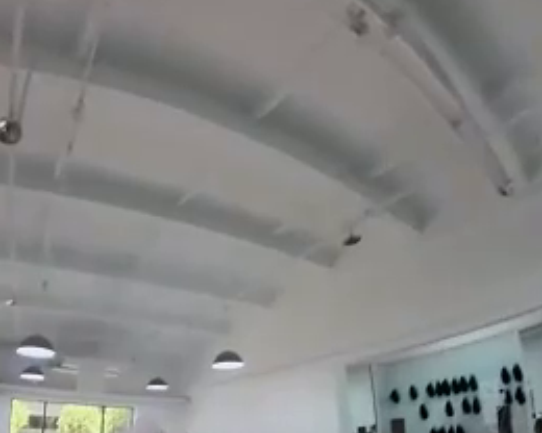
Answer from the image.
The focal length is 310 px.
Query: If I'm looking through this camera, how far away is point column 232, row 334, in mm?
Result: From where the picture was taken, point column 232, row 334 is about 7071 millimeters away.
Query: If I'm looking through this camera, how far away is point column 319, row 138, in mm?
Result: From where the picture was taken, point column 319, row 138 is about 3523 millimeters away.
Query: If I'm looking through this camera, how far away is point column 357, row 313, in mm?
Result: From where the picture was taken, point column 357, row 313 is about 5303 millimeters away.
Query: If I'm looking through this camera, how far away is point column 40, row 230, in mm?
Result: From where the picture was taken, point column 40, row 230 is about 3648 millimeters away.
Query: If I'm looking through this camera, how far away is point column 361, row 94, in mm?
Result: From where the picture was taken, point column 361, row 94 is about 3147 millimeters away.
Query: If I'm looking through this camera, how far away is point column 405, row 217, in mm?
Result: From where the picture was taken, point column 405, row 217 is about 4592 millimeters away.
